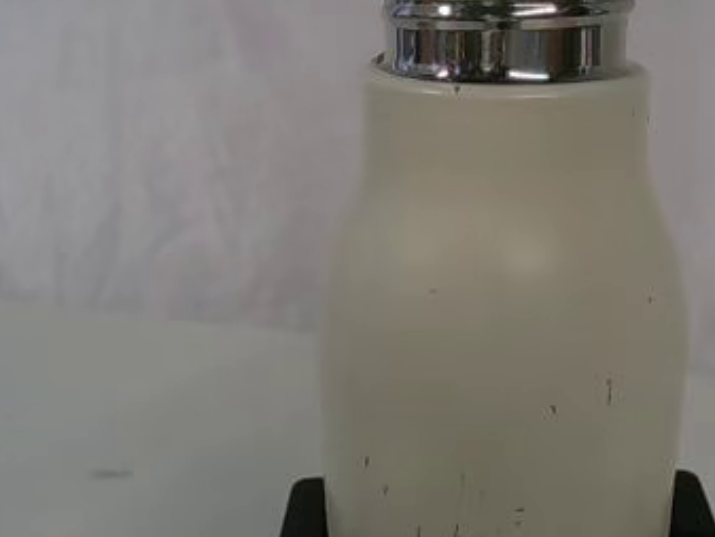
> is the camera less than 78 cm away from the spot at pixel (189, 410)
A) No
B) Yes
B
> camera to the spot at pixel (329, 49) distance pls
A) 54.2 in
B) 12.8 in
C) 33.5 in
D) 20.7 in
D
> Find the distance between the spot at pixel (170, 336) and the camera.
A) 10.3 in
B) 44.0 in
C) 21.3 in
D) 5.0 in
C
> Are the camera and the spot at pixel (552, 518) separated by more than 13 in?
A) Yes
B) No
B
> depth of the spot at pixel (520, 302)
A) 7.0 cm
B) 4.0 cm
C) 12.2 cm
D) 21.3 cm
C
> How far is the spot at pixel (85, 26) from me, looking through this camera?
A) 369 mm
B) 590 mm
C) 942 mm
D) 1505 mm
B
